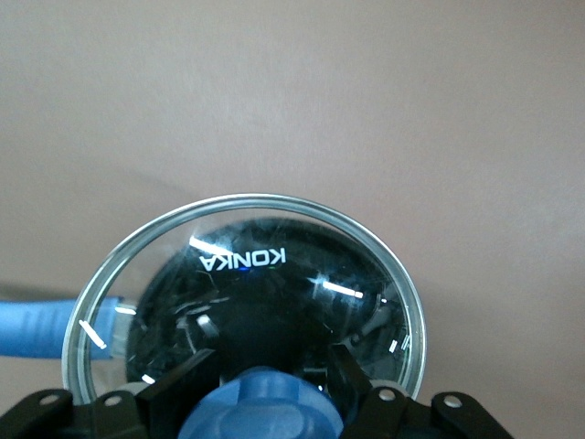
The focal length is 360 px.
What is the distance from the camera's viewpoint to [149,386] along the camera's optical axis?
4.59 inches

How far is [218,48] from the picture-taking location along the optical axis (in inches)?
10.57

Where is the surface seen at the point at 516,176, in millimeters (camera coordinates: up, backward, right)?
(38, -284, 179)

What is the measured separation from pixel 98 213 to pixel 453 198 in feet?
0.931

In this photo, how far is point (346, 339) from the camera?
0.191m

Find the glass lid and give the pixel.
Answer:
(247,265)

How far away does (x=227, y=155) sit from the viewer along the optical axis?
10.89 inches

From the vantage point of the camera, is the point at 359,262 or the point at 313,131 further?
the point at 313,131

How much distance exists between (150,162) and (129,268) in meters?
0.083

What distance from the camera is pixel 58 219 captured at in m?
0.277

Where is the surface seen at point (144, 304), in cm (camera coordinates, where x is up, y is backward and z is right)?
(-4.2, -18.6, -7.9)

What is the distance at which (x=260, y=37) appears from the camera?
26.9 centimetres

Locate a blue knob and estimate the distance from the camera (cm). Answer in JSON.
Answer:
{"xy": [260, 412], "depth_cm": 12.8}

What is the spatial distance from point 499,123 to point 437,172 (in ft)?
0.206

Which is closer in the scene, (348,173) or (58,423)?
(58,423)

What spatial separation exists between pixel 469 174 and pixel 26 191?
1.151ft

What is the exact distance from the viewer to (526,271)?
0.292 m

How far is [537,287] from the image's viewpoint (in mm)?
294

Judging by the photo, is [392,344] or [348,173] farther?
[348,173]
